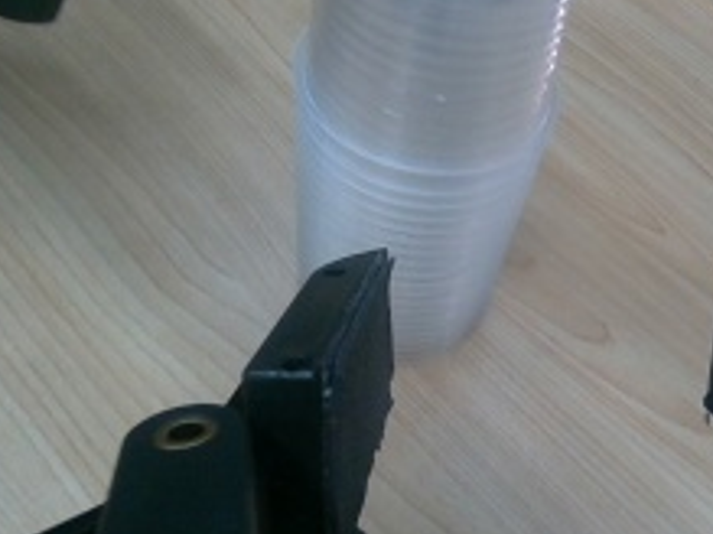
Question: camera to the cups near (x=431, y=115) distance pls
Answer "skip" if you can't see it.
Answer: 6.4 inches

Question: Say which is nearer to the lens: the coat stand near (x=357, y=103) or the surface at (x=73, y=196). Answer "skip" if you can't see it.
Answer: skip

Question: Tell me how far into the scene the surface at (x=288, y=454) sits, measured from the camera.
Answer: 2.9 inches

